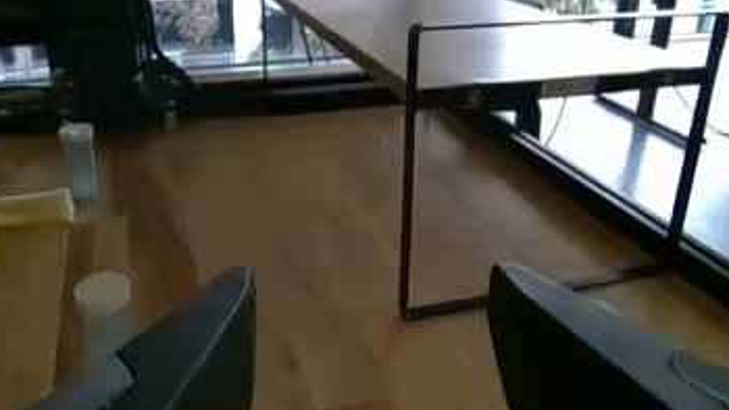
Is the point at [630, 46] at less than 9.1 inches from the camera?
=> No
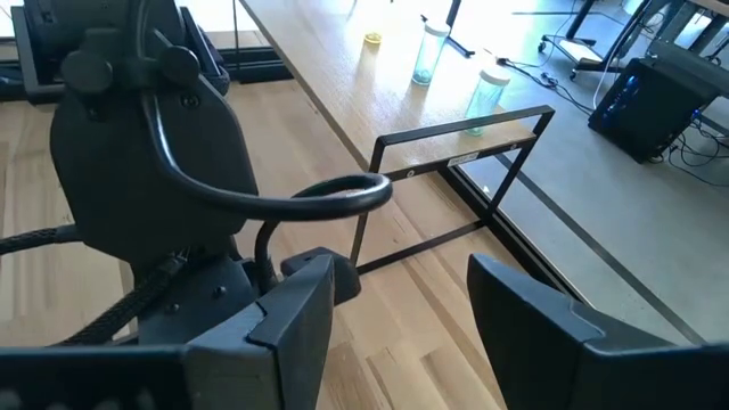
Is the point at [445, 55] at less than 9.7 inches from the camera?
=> No
